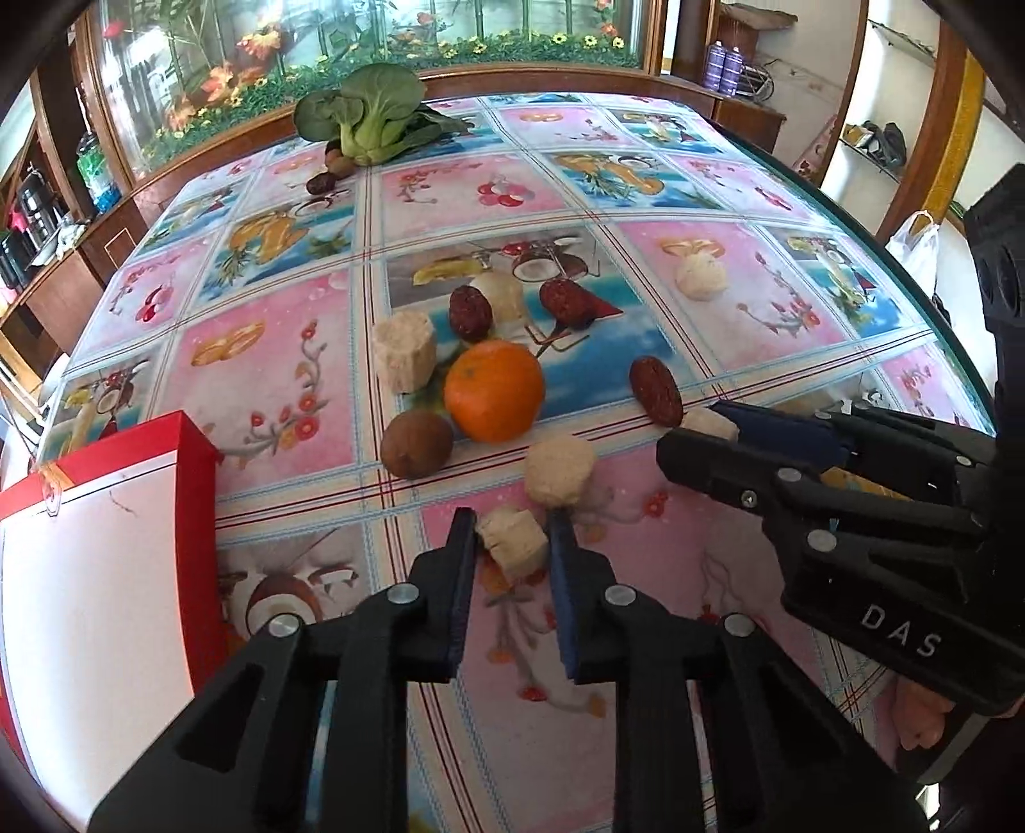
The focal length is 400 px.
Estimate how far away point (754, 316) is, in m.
0.17
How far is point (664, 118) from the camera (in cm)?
36.7
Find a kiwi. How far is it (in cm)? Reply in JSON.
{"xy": [418, 437], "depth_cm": 11.9}
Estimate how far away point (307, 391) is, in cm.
15.0
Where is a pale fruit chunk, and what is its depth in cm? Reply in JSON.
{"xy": [560, 464], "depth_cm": 11.8}
